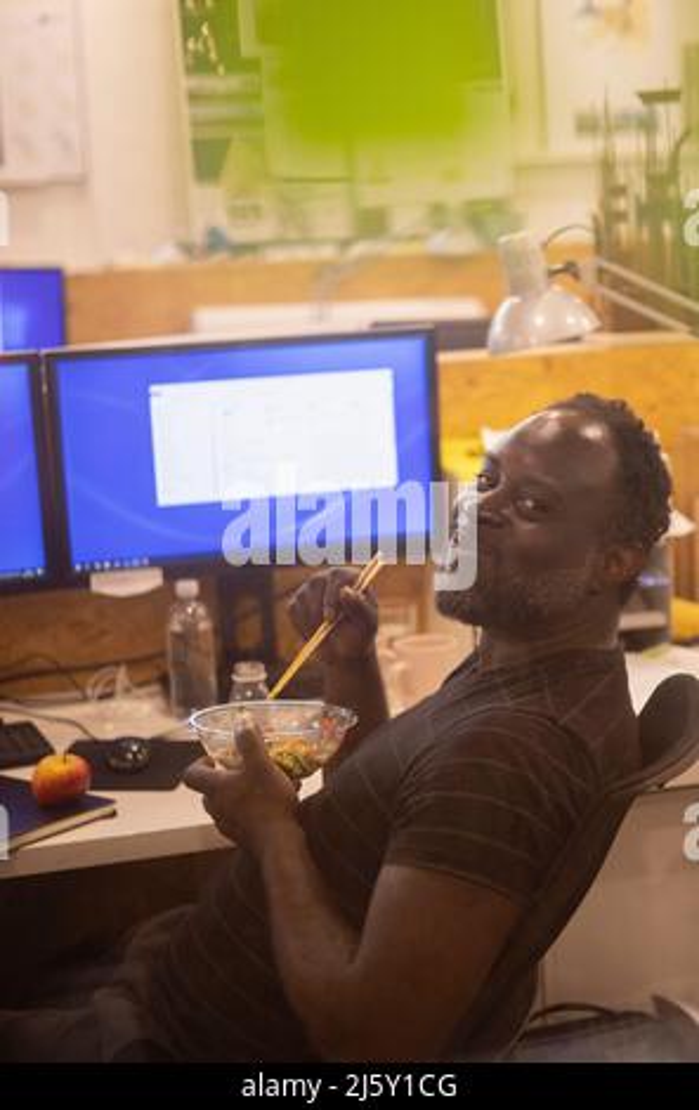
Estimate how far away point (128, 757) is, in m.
1.80
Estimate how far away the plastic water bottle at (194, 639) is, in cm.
207.2
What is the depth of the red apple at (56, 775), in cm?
164.6
